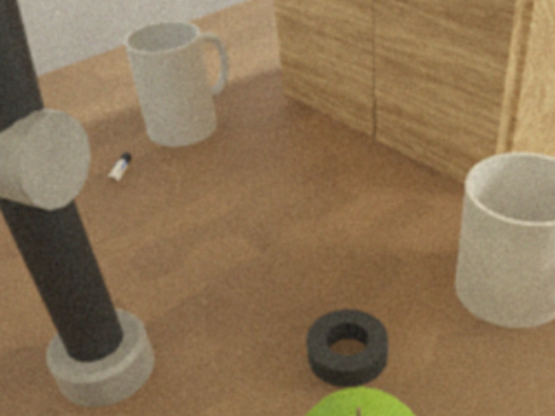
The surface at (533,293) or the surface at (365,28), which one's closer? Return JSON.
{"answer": "surface at (533,293)"}
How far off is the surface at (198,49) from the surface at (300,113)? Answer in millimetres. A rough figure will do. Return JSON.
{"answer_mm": 140}
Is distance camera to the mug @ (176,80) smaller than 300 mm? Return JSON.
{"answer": false}
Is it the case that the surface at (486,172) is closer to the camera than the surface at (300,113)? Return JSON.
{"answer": true}
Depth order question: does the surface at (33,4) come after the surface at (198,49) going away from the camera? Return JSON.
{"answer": true}
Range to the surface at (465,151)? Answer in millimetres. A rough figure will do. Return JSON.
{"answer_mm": 634}
